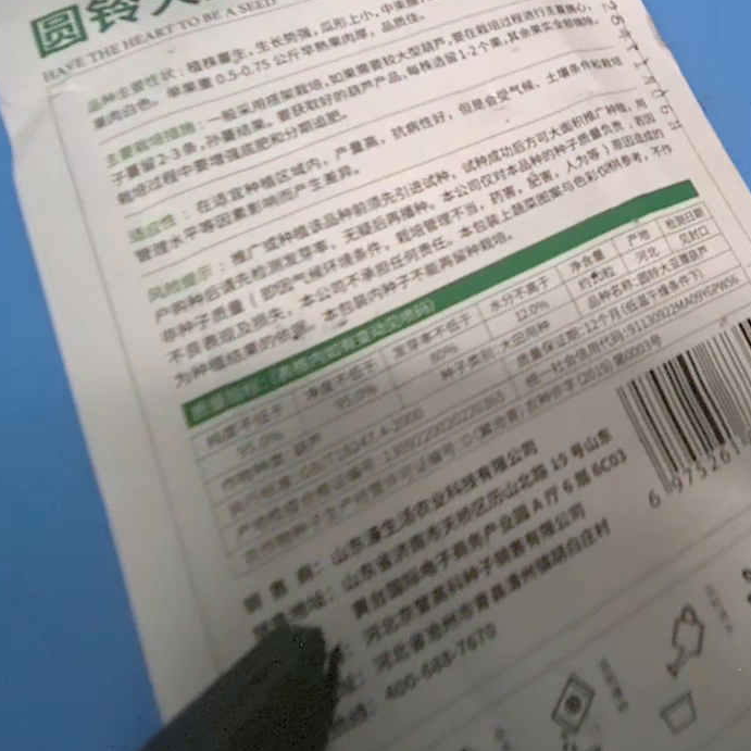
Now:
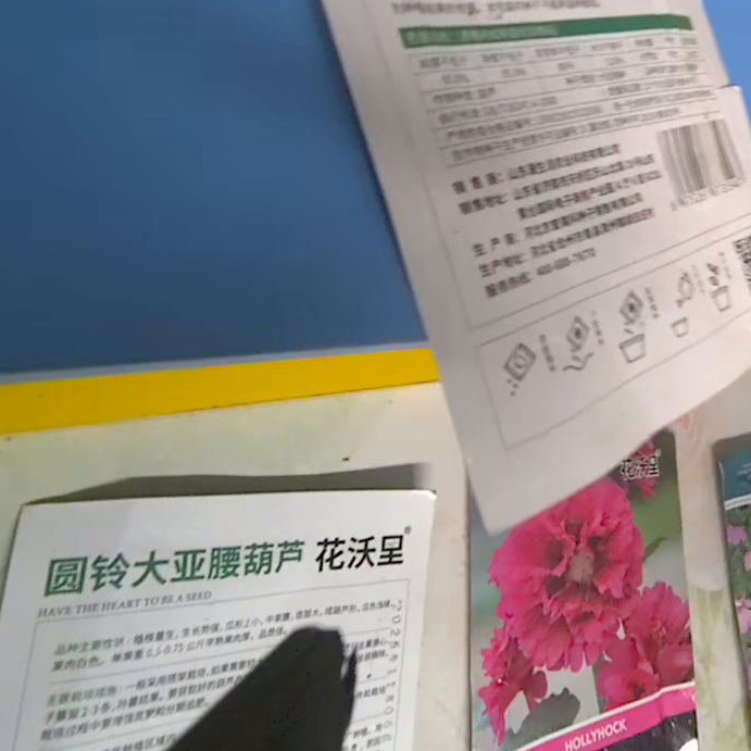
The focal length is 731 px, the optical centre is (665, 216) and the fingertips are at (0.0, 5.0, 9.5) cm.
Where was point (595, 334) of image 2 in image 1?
out of view
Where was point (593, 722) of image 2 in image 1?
out of view
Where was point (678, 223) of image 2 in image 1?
[668, 524]
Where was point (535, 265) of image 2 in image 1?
[382, 685]
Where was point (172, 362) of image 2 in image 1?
out of view
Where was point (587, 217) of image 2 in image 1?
[480, 576]
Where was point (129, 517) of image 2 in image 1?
out of view
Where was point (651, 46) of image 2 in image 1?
[602, 259]
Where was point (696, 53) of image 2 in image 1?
[700, 231]
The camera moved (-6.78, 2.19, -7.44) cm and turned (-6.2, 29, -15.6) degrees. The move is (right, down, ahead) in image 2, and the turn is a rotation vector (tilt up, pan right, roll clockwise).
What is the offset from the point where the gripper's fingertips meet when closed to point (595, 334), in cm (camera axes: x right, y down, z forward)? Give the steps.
Same point in image 1: out of view, so can't triangulate
Depth ≈ 15.1 cm
Right of the camera = (x − centre x) × depth ÷ focal length = (595 − 665) × 15.1 ÷ 731 = -1.4 cm
Down from the camera = (y − centre y) × depth ÷ focal length = (334 − 216) × 15.1 ÷ 731 = 2.4 cm
From the fingertips = (right, down, depth) − fingertips = (-1.4, 2.4, 15.1) − (0.0, 5.0, 9.5) = (-1.4, -2.6, 5.6) cm
Between the fingers? no
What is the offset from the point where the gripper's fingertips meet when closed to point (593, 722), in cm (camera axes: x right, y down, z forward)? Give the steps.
Same point in image 1: out of view, so can't triangulate
Depth ≈ 29.5 cm
Right of the camera ≈ -2.9 cm
Down from the camera ≈ 19.0 cm
From the fingertips = (right, down, depth) − fingertips = (-2.9, 19.0, 29.5) − (0.0, 5.0, 9.5) = (-2.9, 14.0, 20.0) cm
Between the fingers? no
